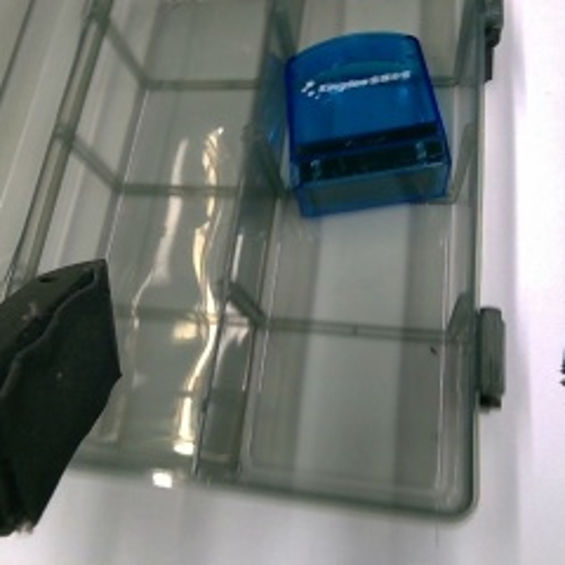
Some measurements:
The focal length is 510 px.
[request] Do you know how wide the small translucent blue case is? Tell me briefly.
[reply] roughly 4.9 centimeters
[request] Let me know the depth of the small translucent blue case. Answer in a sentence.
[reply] The depth is 16.5 centimeters.
